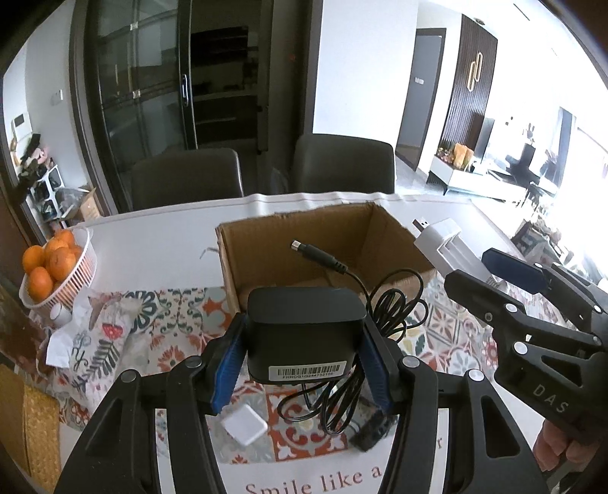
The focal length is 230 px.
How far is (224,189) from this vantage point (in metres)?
0.620

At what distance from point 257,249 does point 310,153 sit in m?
0.557

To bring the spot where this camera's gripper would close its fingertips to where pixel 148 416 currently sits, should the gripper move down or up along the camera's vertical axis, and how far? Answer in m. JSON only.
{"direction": "down", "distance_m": 0.021}

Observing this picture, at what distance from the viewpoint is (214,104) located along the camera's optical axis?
247.6 cm

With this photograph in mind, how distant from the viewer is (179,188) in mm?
595

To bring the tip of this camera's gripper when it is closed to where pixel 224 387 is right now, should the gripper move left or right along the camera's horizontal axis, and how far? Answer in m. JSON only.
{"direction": "left", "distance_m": 0.028}

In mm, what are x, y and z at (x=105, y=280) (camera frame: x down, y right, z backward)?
(48, -429, -377)

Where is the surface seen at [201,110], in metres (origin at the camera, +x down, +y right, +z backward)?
(-2.011, -1.352, -2.488)

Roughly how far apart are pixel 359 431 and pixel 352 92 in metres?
1.504

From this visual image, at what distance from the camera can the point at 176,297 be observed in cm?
37.4

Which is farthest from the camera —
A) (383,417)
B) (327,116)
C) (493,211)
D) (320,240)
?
(493,211)

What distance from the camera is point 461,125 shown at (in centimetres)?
196.7

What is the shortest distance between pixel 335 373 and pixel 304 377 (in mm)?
15

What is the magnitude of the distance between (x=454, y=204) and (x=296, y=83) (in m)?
1.190

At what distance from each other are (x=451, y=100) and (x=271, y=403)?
9.803 ft

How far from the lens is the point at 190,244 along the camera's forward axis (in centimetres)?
47.1

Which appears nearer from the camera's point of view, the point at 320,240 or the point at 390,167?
the point at 320,240

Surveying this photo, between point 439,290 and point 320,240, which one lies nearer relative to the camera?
point 320,240

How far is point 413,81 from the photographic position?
8.456ft

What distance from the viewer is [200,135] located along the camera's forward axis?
273.4 centimetres

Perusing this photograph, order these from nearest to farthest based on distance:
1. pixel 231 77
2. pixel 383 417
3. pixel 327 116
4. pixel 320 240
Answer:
pixel 383 417, pixel 320 240, pixel 327 116, pixel 231 77

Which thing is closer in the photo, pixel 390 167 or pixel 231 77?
pixel 390 167

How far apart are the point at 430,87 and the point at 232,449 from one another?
14.264 feet

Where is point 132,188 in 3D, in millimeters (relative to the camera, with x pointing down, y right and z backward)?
(-220, -531, -568)

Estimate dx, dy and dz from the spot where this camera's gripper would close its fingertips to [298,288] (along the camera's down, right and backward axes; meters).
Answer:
(-0.021, -0.001, 0.023)

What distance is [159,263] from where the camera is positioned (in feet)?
1.398

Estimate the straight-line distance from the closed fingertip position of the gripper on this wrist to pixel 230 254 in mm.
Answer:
205
